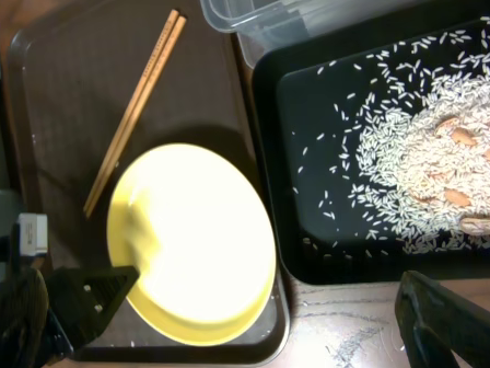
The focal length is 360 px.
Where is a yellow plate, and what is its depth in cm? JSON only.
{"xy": [189, 226], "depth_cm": 35.3}
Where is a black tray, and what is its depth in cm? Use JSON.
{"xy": [289, 90], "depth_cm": 31.7}
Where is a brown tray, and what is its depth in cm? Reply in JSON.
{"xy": [80, 53], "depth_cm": 41.6}
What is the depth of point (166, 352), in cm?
36.9
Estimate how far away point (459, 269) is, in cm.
25.7
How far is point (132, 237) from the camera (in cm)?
38.0
